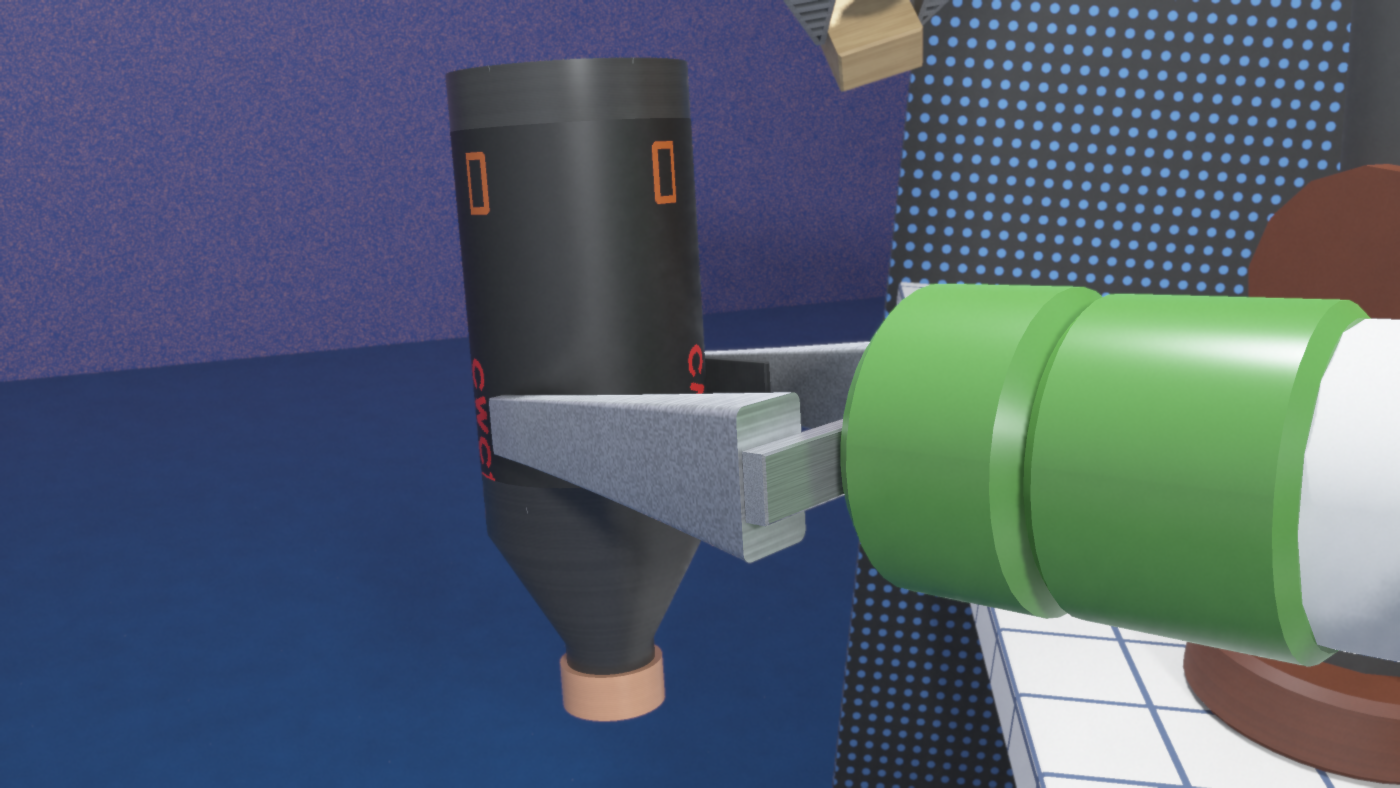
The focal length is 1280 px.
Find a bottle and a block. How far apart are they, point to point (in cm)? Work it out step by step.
Bottle: pixel (581, 322), depth ~ 32.6 cm
Block: pixel (872, 41), depth ~ 71.5 cm
Offset in the image plane ~ 21.9 cm
Depth offset = 71.5 - 32.6 = 38.9 cm
Distance = sqrt(offset in the image plane**2 + depth offset**2) = sqrt(21.9**2 + 38.9**2) = 44.6 cm
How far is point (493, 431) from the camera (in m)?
0.33
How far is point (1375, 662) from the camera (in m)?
0.50
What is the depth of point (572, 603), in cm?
35.0
